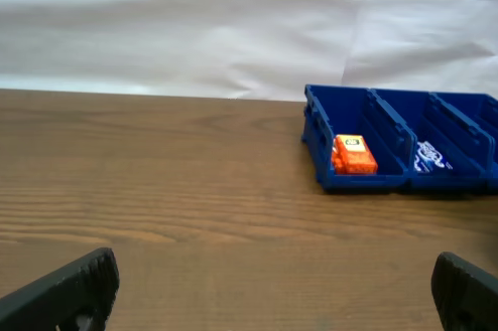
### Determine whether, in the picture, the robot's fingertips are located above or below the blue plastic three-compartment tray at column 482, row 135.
Below

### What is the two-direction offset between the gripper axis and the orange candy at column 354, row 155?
Right: 8.5 cm, down: 10.6 cm

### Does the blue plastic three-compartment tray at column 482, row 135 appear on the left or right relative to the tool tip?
Right

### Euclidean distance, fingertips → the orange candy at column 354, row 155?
31.4 cm

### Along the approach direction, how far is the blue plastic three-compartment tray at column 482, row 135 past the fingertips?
30.4 cm

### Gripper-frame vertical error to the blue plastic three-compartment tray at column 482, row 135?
Down: 8.4 cm

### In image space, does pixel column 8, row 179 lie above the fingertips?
Yes

